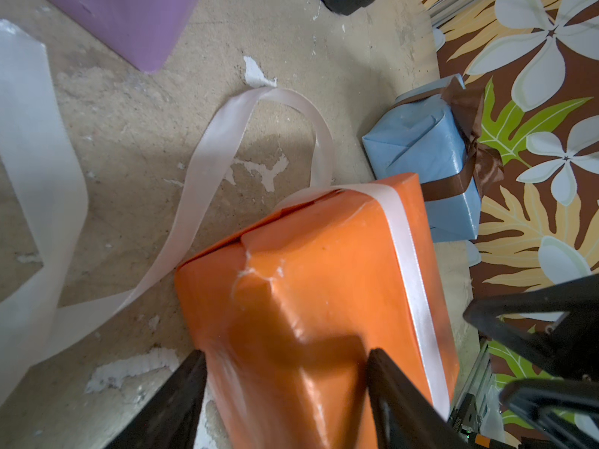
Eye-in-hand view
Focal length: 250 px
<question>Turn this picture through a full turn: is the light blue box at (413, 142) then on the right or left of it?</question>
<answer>right</answer>
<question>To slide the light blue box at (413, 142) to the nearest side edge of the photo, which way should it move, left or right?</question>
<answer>right</answer>
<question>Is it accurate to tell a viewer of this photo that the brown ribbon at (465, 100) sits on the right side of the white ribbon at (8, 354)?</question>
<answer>yes</answer>
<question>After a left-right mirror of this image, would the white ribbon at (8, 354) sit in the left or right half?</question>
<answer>right</answer>
